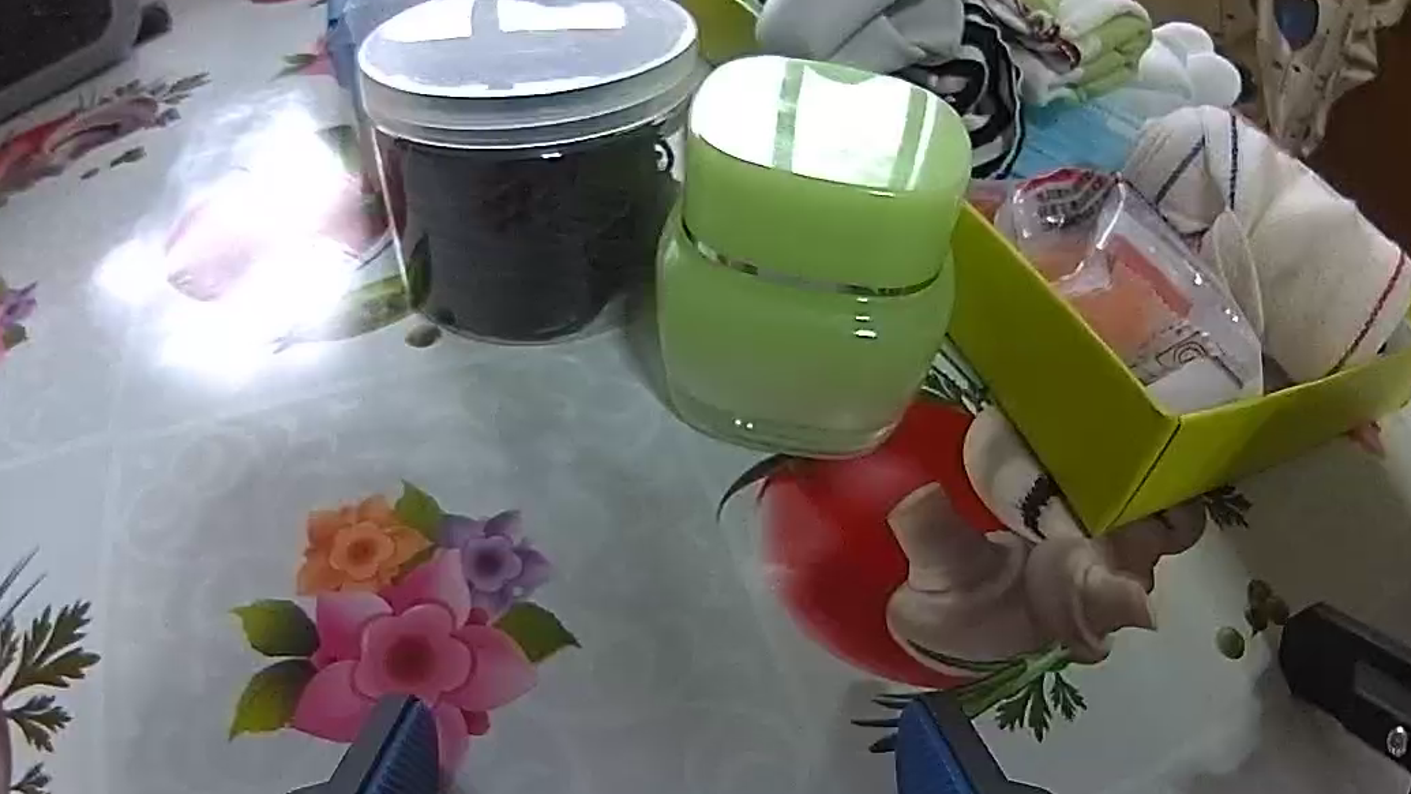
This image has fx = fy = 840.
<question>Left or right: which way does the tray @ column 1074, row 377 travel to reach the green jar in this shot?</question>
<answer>left</answer>
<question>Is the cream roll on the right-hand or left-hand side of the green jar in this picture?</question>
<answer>right</answer>
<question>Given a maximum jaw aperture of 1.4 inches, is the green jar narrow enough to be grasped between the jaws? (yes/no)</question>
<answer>no</answer>
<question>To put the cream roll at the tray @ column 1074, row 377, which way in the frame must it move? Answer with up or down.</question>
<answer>down</answer>
